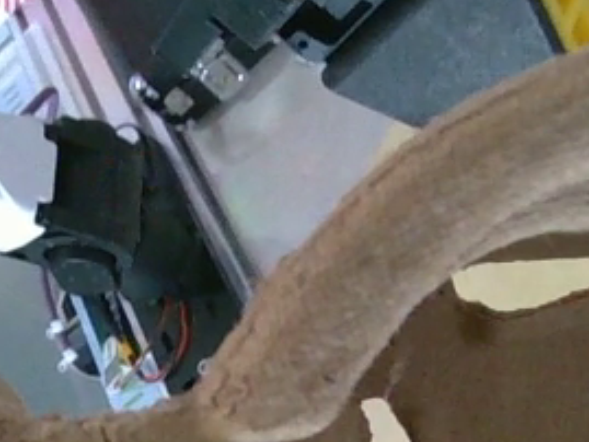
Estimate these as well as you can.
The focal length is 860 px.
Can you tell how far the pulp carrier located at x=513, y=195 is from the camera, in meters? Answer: The depth is 0.064 meters.
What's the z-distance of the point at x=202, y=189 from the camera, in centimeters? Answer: Roughly 59.8 centimeters.
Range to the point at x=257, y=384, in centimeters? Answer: Roughly 6.2 centimeters.
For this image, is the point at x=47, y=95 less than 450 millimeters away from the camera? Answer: No.
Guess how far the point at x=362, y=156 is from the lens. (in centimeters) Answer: 55.1 centimeters.
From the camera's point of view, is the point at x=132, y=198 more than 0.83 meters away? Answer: No.
